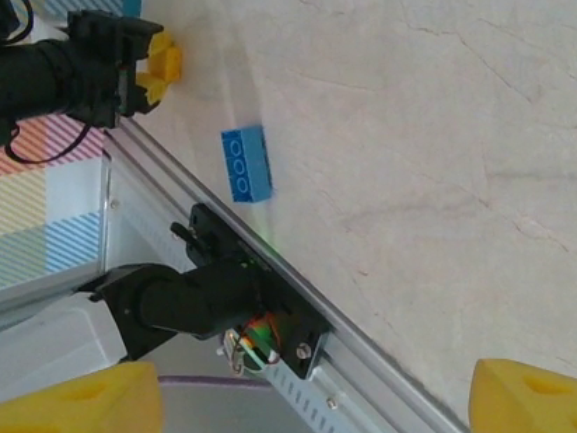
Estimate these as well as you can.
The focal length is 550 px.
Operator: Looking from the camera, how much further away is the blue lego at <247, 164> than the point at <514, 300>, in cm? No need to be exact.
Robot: 13 centimeters, approximately.
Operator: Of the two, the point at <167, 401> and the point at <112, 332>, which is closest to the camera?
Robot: Looks like the point at <112, 332>.
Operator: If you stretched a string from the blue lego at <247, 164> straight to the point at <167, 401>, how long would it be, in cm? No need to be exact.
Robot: I get 44 centimeters.
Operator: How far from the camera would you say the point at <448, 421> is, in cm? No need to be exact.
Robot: Estimated at 39 centimeters.
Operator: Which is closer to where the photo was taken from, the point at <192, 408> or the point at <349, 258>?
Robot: The closer one is the point at <349, 258>.
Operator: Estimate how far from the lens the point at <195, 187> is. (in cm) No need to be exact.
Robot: Estimated at 57 centimeters.
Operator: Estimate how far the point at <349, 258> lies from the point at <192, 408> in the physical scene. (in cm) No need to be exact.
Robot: It comes to 39 centimeters.
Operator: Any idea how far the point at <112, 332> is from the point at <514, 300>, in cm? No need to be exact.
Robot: My estimate is 28 centimeters.
